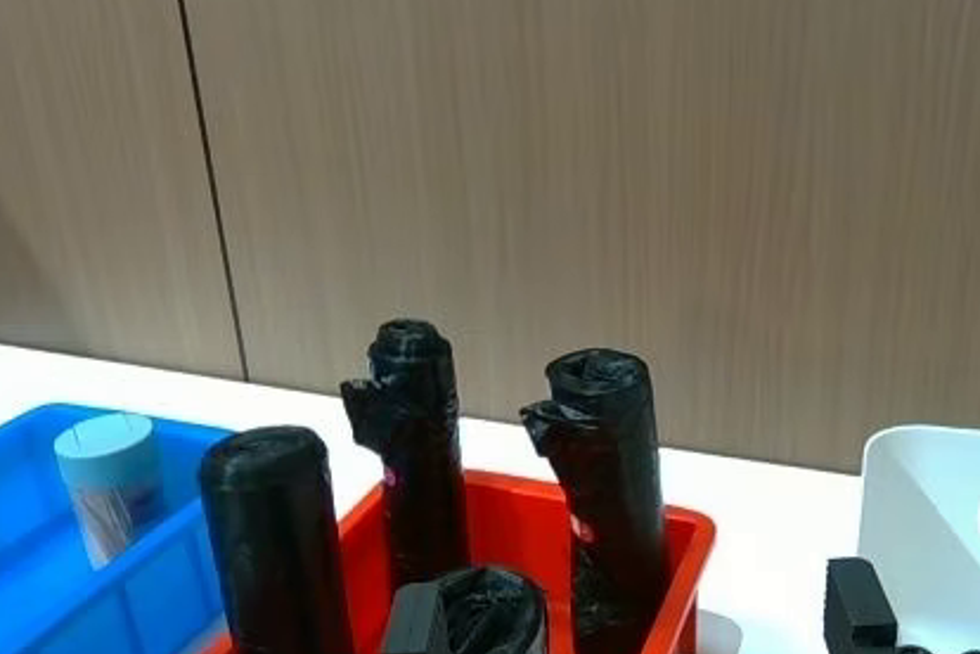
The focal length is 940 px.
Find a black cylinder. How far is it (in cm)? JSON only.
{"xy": [268, 494], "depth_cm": 32.6}
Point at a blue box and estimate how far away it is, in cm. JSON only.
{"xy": [67, 636], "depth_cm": 39.2}
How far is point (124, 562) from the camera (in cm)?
42.4
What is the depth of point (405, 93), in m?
0.626
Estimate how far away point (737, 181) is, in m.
0.579
